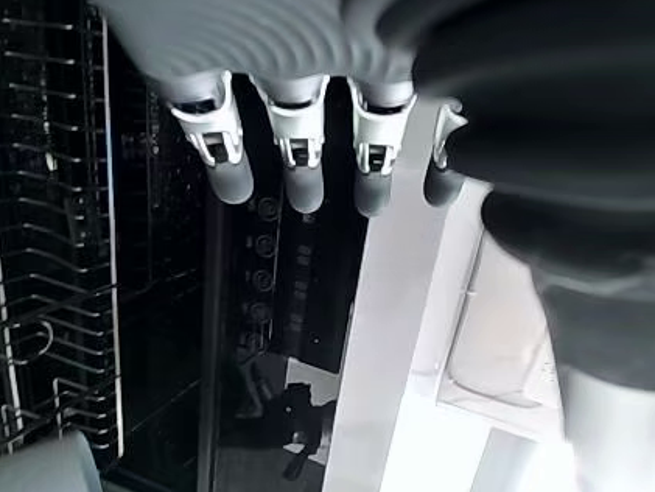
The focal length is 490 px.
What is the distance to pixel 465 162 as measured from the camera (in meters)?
0.070

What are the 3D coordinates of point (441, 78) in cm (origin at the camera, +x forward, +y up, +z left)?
(6.6, 2.2, -1.5)

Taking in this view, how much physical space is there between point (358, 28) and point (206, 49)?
28 mm

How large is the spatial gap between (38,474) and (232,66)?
1.201ft

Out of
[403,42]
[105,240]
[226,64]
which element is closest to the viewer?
[403,42]

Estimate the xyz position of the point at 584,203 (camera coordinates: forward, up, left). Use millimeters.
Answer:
(66, 6, -36)

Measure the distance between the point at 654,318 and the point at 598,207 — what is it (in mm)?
43

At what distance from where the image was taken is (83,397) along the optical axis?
0.463 m

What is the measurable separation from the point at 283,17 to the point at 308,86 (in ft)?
0.153

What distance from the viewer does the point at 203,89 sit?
0.364 feet

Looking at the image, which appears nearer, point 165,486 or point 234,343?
point 234,343

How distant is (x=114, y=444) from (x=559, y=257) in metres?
0.492

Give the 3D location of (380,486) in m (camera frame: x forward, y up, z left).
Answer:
(0.308, -0.160, -0.035)

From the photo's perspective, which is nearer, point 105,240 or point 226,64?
point 226,64

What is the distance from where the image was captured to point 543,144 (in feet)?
0.200

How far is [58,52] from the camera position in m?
0.373

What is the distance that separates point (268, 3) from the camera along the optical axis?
73 mm

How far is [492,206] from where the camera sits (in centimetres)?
8.5

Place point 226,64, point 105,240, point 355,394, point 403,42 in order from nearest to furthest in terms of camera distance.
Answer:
point 403,42
point 226,64
point 355,394
point 105,240

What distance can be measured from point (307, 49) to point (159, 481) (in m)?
0.487

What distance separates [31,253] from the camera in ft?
1.437

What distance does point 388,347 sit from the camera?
0.277 metres
